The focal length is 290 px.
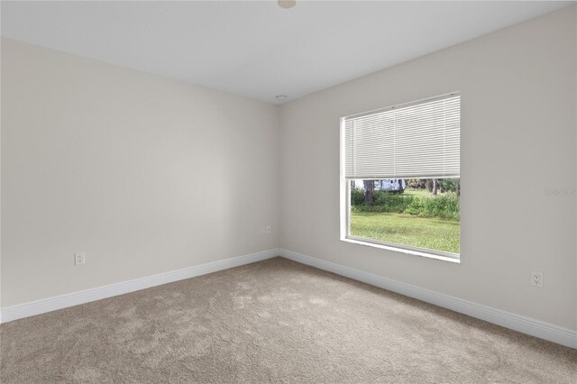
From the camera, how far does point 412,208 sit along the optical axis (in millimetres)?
5148

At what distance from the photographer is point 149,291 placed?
3279 millimetres

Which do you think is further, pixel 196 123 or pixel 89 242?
pixel 196 123

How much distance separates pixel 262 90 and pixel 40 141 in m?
2.56

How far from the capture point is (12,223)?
8.46 feet

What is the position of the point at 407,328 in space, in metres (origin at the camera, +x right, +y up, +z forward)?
(1.01, -1.15, 2.41)

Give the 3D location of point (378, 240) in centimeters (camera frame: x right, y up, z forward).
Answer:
(110, -59, 351)

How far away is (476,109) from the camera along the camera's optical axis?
8.54 ft

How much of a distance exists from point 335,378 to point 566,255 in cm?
197

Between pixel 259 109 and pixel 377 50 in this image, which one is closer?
pixel 377 50

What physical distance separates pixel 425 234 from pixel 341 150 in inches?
107

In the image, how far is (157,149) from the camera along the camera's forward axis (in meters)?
3.47

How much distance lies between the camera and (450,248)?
16.6ft

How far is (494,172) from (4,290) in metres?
4.46

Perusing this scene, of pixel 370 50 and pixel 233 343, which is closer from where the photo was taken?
pixel 233 343

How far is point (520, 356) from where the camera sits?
79.6 inches

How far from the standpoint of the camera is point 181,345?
217cm

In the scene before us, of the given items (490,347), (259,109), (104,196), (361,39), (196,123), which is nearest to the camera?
(490,347)

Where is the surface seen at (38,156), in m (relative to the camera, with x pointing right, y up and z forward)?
(-2.37, 0.34, 2.71)

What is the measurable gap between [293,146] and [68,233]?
3032 mm

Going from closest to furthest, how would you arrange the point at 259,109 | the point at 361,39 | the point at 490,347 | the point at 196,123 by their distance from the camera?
1. the point at 490,347
2. the point at 361,39
3. the point at 196,123
4. the point at 259,109

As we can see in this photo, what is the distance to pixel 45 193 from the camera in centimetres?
274

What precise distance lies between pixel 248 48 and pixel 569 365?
352 centimetres
